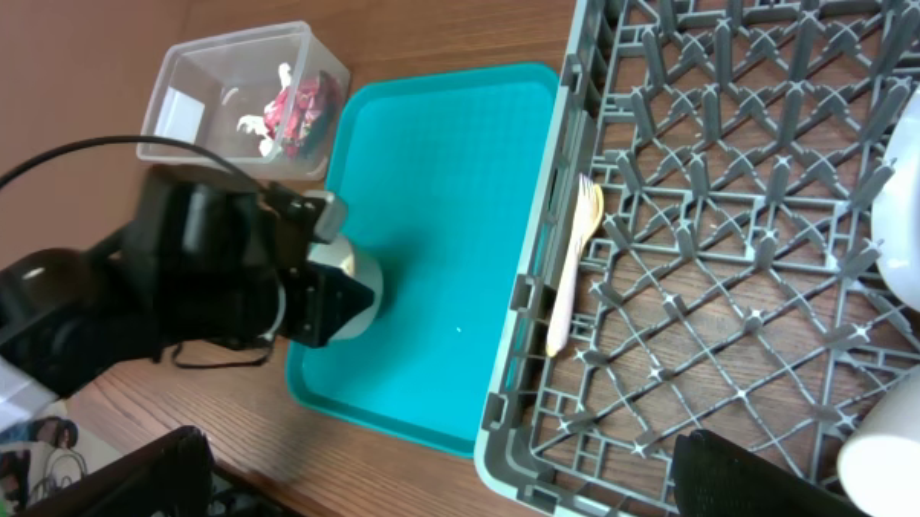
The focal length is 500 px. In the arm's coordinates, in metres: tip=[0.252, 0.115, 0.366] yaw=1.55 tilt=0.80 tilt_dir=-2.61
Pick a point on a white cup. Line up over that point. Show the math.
White cup: pixel (885, 461)
Spot straight below the gripper: (651, 404)
Error right in the image: about 0.122 m
Error up in the image: about -0.022 m
Image right, in the arm's axes = (cos(yaw), sin(yaw)) = (cos(1.55), sin(1.55)) = (0.021, 1.000)
Image up, in the arm's axes = (-sin(yaw), cos(yaw)) = (-1.000, 0.021)
Move = error right * image right + error up * image up = 0.122 * (0.021, 1.000) + (-0.022) * (-1.000, 0.021) = (0.025, 0.122) m
Goal = tip + move = (0.252, 0.115) + (0.025, 0.122) = (0.277, 0.237) m
Length of the move = sqrt(0.025^2 + 0.122^2) = 0.125 m
Lined up to begin with (within 0.02 m)? 0.125 >= 0.02, so no
